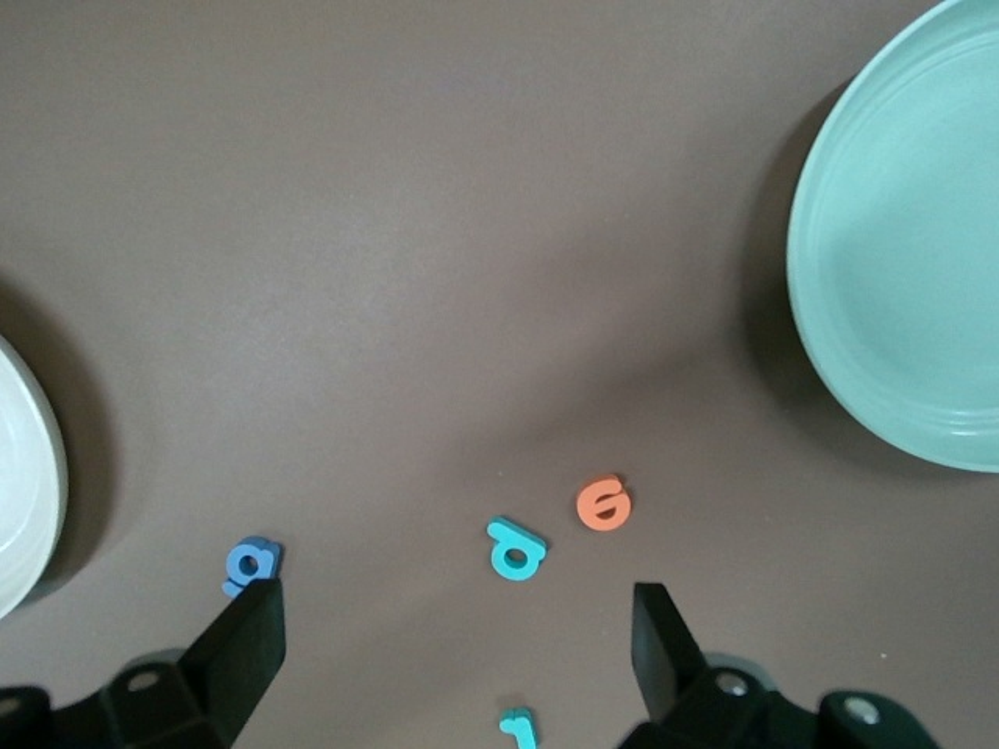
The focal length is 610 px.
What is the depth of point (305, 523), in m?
0.31
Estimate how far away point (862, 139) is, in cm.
25.2
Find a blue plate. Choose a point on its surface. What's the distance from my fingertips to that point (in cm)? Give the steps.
Where the fingertips would meet: pixel (463, 596), depth ≈ 16.4 cm
Blue plate: pixel (893, 241), depth ≈ 26.2 cm
Ahead = object depth - fingertip depth = 26.2 - 16.4 = 9.8 cm
Right of the fingertips ≈ 18.2 cm
Down from the fingertips ≈ -11.9 cm
Distance = √(ahead² + right² + down²) = √(9.8² + 18.2² + (-11.9)²) = 23.9 cm
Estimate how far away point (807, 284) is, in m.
0.26
